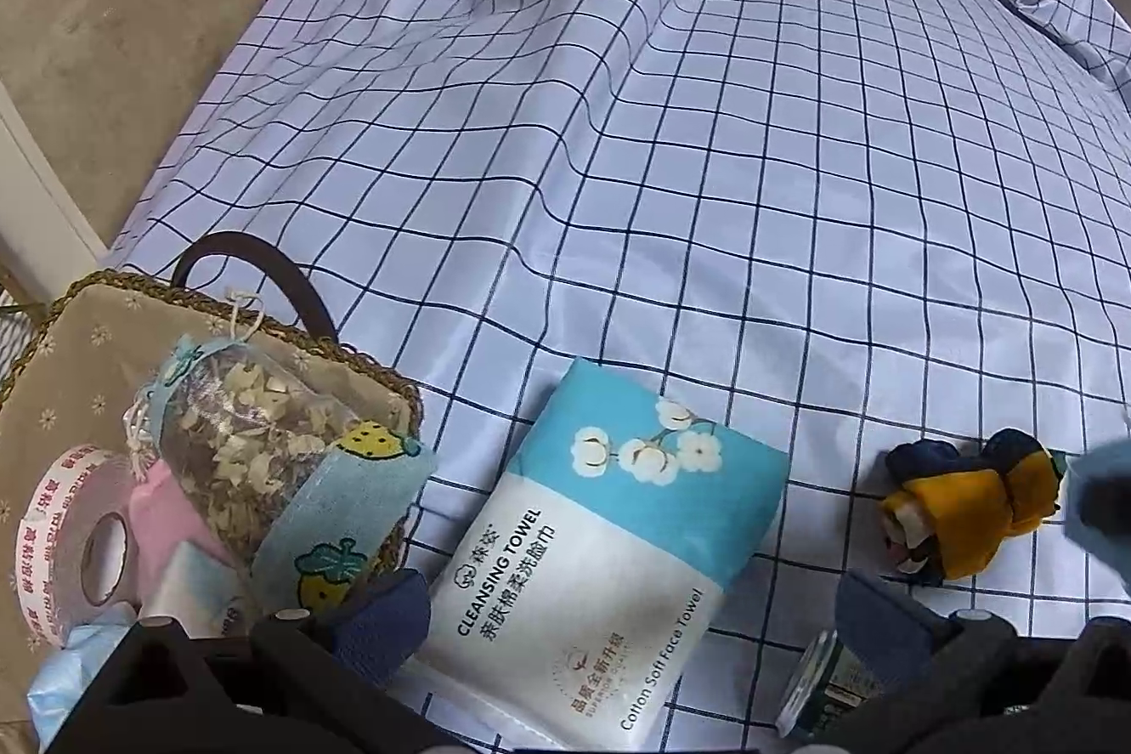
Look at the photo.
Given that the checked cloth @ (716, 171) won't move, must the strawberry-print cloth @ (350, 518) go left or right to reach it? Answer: Right
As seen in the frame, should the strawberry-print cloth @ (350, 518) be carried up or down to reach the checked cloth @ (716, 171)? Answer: Up
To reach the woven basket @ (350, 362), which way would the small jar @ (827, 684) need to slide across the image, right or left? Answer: Left
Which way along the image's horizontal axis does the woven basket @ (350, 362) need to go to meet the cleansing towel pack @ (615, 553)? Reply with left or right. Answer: Right
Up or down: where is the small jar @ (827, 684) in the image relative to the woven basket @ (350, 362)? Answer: Down
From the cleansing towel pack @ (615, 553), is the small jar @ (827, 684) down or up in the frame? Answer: Down
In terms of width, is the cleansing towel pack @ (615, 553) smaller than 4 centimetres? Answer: Nope
